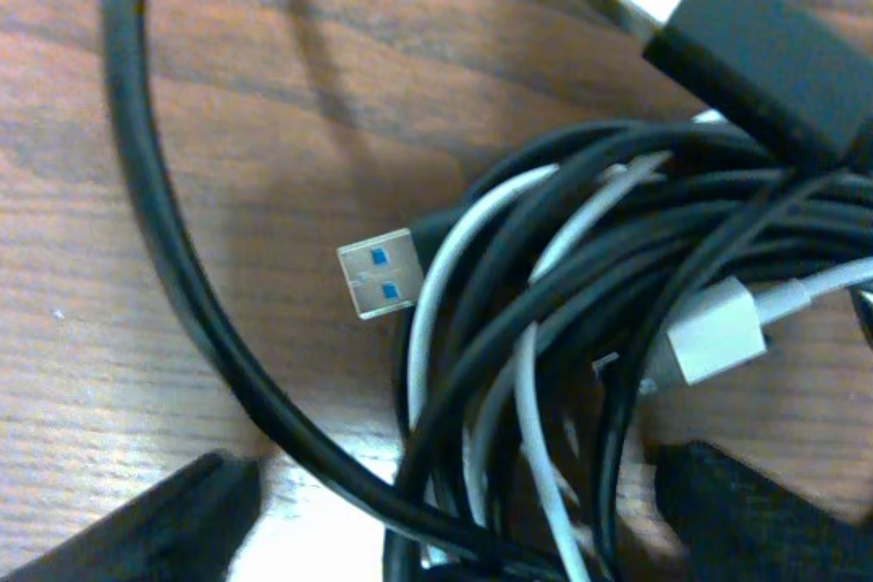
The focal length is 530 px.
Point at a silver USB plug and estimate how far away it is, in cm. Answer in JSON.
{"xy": [377, 259], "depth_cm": 8.5}
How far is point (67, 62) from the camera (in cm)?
9.0
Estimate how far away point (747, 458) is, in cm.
10.3
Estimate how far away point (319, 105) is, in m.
0.092
